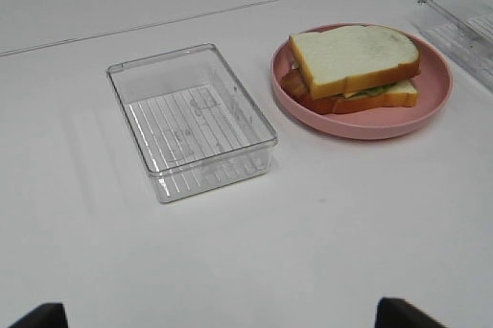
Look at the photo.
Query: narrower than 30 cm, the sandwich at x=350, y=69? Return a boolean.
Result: True
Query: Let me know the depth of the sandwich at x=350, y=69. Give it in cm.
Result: 52.9 cm
